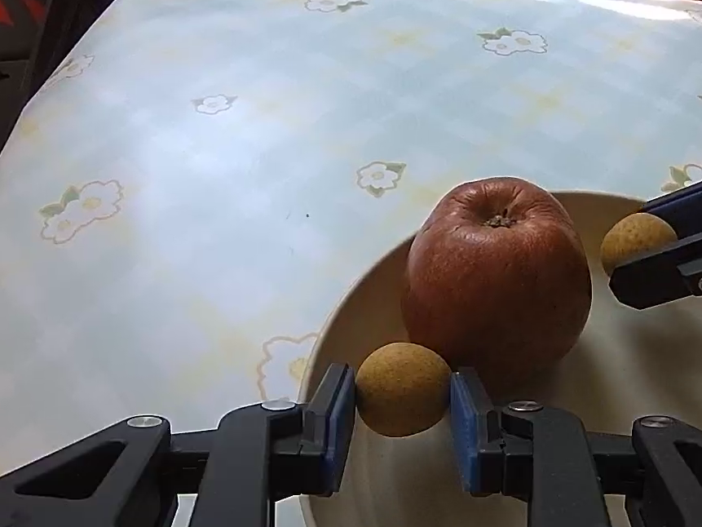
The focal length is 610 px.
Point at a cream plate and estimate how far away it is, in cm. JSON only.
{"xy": [696, 401], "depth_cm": 19.8}
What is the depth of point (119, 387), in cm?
20.4
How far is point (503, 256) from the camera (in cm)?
17.0
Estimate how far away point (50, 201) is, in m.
0.27
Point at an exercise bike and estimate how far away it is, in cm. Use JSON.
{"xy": [3, 10], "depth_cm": 71.0}
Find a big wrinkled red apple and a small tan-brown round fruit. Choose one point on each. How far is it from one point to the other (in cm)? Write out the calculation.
Big wrinkled red apple: pixel (496, 283), depth ≈ 16.9 cm
Small tan-brown round fruit: pixel (403, 391), depth ≈ 15.1 cm
Gap across the image ≈ 3.7 cm
Depth gap = 16.9 - 15.1 = 1.8 cm
Straight-line distance = √(gap across the image² + depth gap²) = √(3.7² + 1.8²) = 4.1 cm
